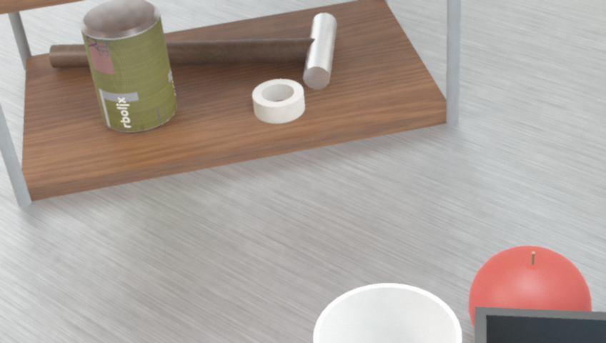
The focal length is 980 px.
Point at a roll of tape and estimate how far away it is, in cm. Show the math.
Pixel: (279, 108)
Opposite edges: (253, 103), (303, 98)
Size in pixels = √((303 - 253)² + (103 - 98)²) = 50 px
Physical size ≈ 4.8 cm
Distance = focal length · physical size / size in pixels = 980 · 4.8 / 50 = 94.1 cm
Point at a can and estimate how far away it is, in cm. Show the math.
Pixel: (129, 65)
Opposite edges: (92, 74), (167, 56)
Size in pixels = √((167 - 92)² + (74 - 56)²) = 77 px
Physical size ≈ 7.1 cm
Distance = focal length · physical size / size in pixels = 980 · 7.1 / 77 = 90.4 cm
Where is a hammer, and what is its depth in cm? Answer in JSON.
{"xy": [239, 52], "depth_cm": 101.3}
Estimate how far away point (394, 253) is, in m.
0.798
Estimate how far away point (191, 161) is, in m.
0.903
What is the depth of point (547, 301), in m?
0.645
